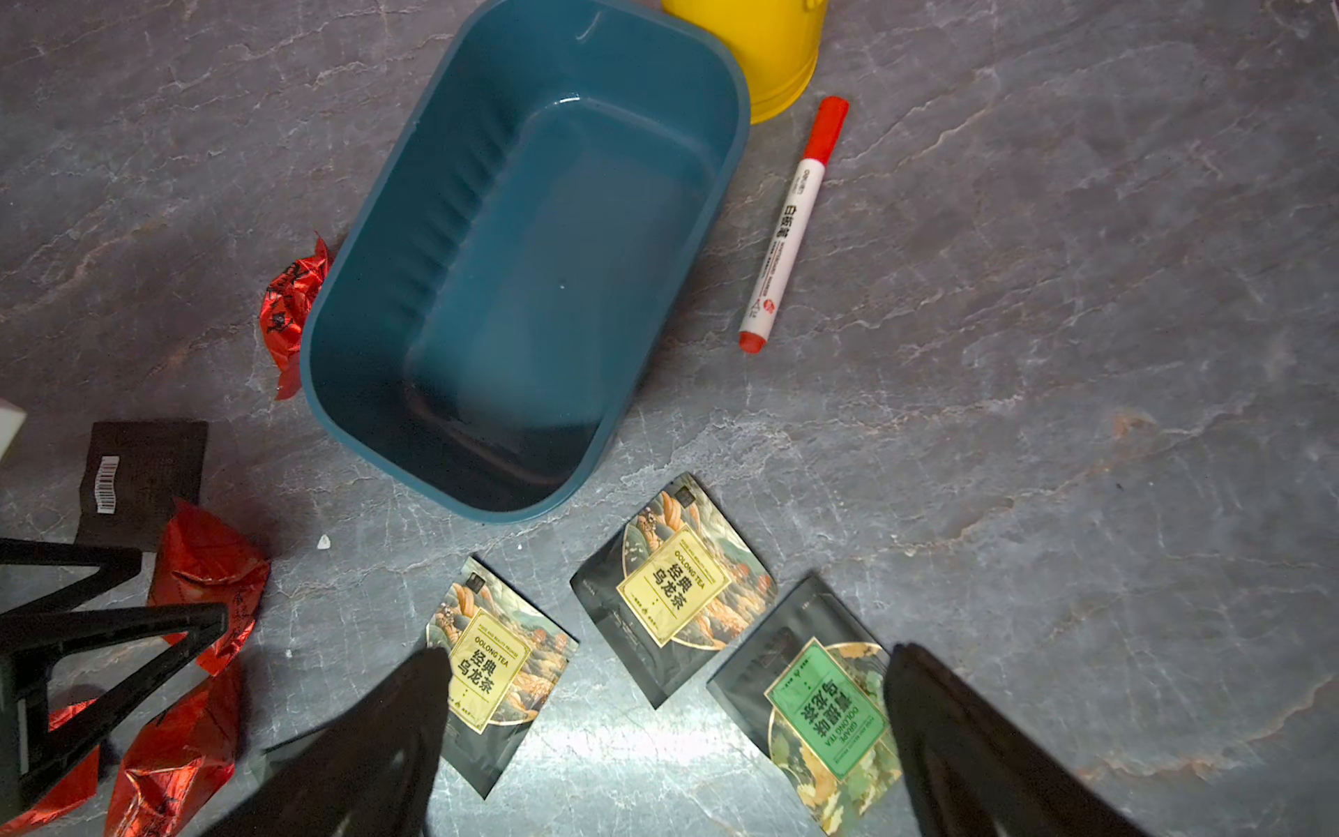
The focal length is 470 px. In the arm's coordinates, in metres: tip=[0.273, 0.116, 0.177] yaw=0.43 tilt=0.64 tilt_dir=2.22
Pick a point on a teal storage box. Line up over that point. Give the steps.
Teal storage box: pixel (552, 291)
Spot straight below the gripper: (710, 562)
Offset right in the picture ≈ -0.095 m
Offset up in the picture ≈ 0.147 m
Picture right, in the arm's axes = (cos(yaw), sin(yaw)) = (cos(0.43), sin(0.43)) = (0.909, 0.417)
Picture up, in the arm's axes = (-sin(yaw), cos(yaw)) = (-0.417, 0.909)
Move = offset right × picture right + offset up × picture up = -0.095 × (0.909, 0.417) + 0.147 × (-0.417, 0.909) = (-0.148, 0.094) m
Target = tip + move = (0.273, 0.116) + (-0.148, 0.094) = (0.125, 0.210) m
Length of the move = √((-0.148)² + 0.094²) = 0.175 m
Lined up before moving (within 0.02 m)? 0.175 ≥ 0.02, so no
